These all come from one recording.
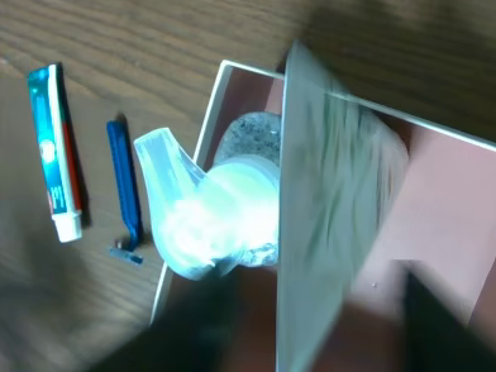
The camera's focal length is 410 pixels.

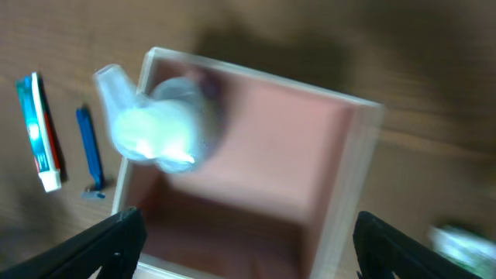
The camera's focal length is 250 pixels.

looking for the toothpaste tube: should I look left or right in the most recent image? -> left
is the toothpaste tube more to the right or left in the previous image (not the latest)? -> left
